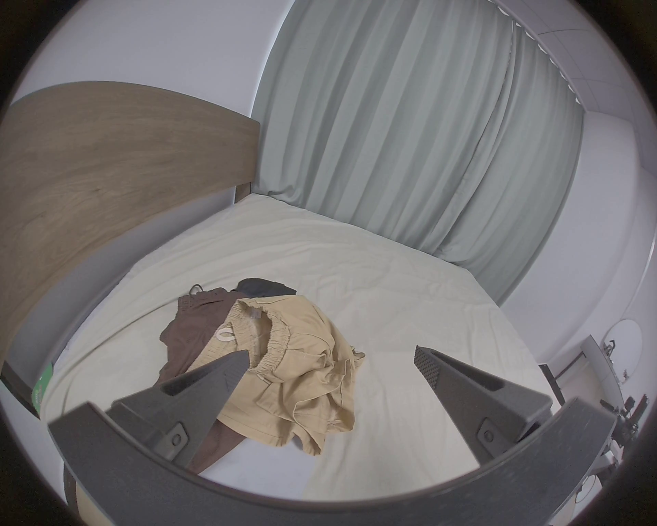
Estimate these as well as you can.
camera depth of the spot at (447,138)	90.4 cm
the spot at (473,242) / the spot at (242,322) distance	170.3 cm
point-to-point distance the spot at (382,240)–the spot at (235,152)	104.8 cm
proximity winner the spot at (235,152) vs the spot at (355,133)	the spot at (235,152)
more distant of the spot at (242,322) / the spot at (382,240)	the spot at (382,240)
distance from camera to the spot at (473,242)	124.0 cm
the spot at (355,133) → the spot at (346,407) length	128.4 cm
